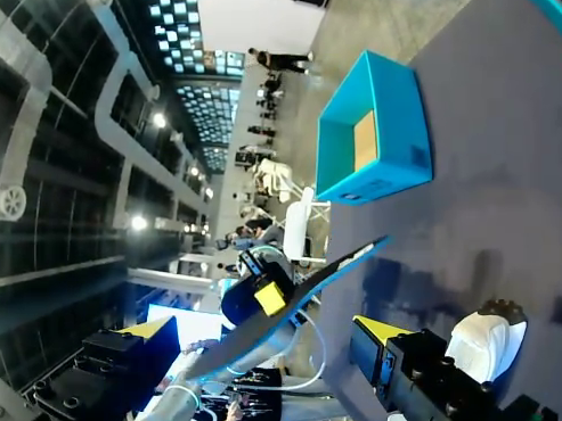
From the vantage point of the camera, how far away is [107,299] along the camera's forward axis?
14.931 ft

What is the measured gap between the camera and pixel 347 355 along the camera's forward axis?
24.67 inches

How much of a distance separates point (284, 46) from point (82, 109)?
4.680m

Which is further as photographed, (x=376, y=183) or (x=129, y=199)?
(x=129, y=199)

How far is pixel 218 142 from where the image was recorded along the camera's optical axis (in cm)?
732.1

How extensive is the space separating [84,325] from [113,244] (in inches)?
87.78

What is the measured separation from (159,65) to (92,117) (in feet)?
9.610

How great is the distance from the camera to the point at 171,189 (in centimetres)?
668.5

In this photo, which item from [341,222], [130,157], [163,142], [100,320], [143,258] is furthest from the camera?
[163,142]

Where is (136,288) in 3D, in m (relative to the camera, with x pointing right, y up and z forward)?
(-4.019, -2.105, 5.534)

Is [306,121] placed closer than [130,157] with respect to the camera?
Yes

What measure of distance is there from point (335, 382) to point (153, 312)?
5.261 feet

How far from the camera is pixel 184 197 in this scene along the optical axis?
6816 millimetres

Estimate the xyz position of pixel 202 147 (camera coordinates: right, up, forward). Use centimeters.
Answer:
(-250.8, 209.1, 730.9)

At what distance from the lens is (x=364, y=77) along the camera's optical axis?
0.536 m

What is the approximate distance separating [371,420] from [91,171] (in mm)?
5775

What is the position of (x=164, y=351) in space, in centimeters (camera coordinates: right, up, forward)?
(-5.2, -6.3, 8.5)

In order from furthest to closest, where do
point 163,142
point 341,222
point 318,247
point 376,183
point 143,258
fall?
point 163,142 → point 143,258 → point 318,247 → point 341,222 → point 376,183

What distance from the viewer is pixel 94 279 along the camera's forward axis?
4.166 meters

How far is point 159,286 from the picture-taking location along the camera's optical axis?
18.092 feet

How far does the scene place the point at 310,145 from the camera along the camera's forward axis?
13.771ft

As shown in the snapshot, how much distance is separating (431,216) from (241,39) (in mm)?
6058

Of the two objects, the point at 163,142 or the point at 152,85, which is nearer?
the point at 152,85
